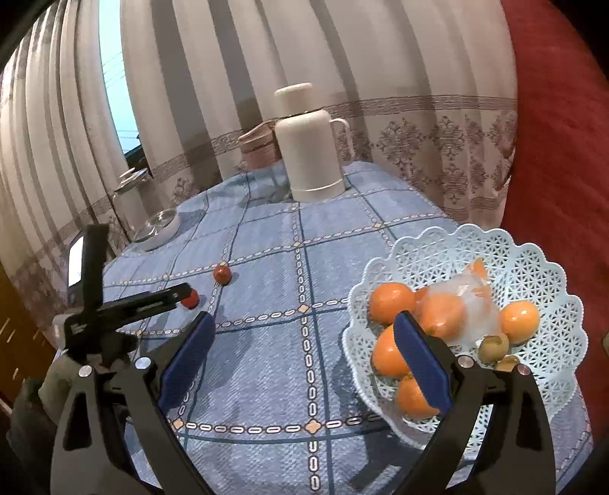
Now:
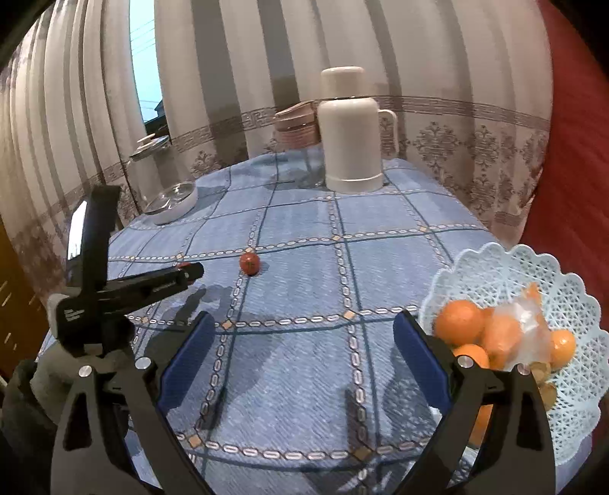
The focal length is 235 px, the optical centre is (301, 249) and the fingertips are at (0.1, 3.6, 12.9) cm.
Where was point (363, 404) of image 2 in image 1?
[314, 384]
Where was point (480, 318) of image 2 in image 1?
[410, 297]
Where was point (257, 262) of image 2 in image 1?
[228, 273]
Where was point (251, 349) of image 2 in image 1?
[223, 345]
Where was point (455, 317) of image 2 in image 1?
[383, 299]
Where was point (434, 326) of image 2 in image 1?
[369, 309]
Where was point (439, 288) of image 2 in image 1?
[374, 275]
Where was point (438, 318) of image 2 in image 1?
[370, 301]
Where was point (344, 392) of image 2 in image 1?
[297, 374]
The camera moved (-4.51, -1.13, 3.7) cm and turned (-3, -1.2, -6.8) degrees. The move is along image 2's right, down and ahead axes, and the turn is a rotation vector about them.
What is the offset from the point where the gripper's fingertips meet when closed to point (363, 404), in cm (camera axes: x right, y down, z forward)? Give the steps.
Same point in image 1: (314, 384)
Lens distortion: too large to triangulate
Estimated depth ≈ 14.3 cm
Right of the camera ≈ 4.6 cm
Down from the camera ≈ 11.7 cm
Offset = (right, down, depth) - fingertips = (4.6, 11.7, 14.3) - (0.1, 3.6, 12.9) = (4.5, 8.1, 1.4) cm
Between the fingers? no
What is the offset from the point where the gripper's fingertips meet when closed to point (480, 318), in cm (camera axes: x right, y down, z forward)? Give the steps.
Same point in image 1: (410, 297)
Lens distortion: too large to triangulate
Estimated depth ≈ 12.4 cm
Right of the camera ≈ 12.6 cm
Down from the camera ≈ 4.9 cm
Offset = (right, down, depth) - fingertips = (12.6, 4.9, 12.4) - (0.1, 3.6, 12.9) = (12.5, 1.3, -0.5) cm
Between the fingers? no
